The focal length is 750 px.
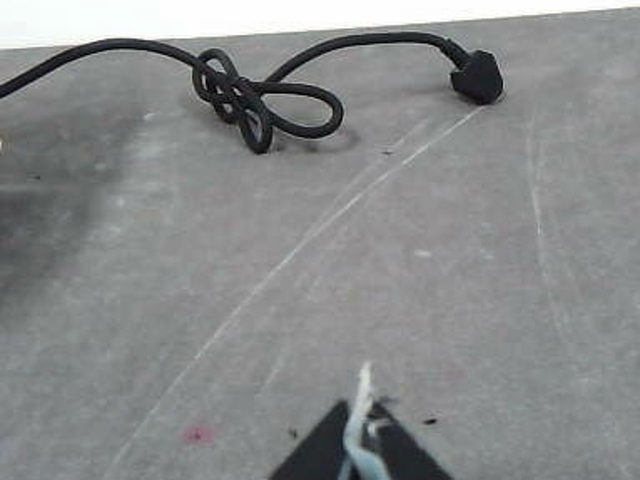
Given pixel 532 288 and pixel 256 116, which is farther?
pixel 256 116

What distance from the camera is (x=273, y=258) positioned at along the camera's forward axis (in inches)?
15.23

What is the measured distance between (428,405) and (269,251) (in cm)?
13.9

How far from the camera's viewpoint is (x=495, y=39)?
0.665 m

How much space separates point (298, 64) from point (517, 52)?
0.222 meters

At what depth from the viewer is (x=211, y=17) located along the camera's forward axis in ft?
2.395

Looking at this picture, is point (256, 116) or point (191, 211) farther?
point (256, 116)

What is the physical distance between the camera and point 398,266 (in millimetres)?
372

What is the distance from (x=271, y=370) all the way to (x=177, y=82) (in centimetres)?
36.9

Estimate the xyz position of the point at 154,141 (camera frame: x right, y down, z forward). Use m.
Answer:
(-0.113, -0.067, 0.526)

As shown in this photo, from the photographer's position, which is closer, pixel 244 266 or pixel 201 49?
pixel 244 266

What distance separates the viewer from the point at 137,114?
57.0cm

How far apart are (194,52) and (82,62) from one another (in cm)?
9.6

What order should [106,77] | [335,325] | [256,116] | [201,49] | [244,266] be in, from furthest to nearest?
1. [201,49]
2. [106,77]
3. [256,116]
4. [244,266]
5. [335,325]

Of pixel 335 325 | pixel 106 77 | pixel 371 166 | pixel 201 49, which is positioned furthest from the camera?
pixel 201 49

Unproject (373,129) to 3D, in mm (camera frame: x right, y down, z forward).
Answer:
(37, -76, 519)

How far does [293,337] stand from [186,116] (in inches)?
11.00

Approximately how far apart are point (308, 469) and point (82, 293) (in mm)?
296

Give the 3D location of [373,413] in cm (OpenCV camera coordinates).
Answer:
(0.9, 2.8, 12.2)

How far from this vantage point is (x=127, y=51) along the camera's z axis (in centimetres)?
70.0

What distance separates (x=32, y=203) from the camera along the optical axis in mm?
458

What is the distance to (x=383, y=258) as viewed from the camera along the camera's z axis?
379mm

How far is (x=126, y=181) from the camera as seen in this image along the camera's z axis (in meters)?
0.477
